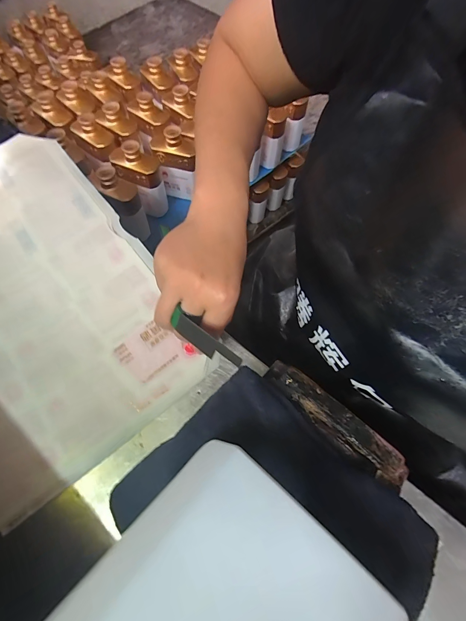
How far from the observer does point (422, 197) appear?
173mm

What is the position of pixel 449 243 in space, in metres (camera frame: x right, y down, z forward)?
(0.112, -0.034, 0.163)

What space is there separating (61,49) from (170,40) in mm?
568

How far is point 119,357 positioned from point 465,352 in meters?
0.280

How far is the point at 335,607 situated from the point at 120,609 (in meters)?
0.081

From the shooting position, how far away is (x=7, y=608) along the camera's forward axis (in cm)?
21.5

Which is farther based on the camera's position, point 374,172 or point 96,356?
point 96,356

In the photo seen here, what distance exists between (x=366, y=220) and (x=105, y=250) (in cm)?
27.5

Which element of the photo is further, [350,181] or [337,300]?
[337,300]

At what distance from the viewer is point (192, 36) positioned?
1.646m

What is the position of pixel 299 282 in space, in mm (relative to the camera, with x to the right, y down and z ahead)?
(62, -26, 288)

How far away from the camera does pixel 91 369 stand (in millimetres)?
304

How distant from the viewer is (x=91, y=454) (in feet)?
0.902

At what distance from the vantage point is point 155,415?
290 mm

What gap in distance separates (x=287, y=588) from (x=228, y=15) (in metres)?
0.416

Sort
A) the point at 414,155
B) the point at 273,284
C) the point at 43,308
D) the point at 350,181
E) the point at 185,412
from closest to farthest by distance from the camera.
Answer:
the point at 414,155 < the point at 350,181 < the point at 185,412 < the point at 43,308 < the point at 273,284

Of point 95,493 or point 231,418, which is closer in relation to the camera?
point 231,418

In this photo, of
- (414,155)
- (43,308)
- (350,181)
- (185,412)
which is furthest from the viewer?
(43,308)

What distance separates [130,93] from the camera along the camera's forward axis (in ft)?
2.693

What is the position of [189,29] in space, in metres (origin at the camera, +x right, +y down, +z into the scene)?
(-0.231, -1.497, 1.648)

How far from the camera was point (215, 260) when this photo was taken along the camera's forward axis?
248 millimetres

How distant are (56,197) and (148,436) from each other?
30.6cm

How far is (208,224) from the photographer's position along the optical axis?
26.2 centimetres
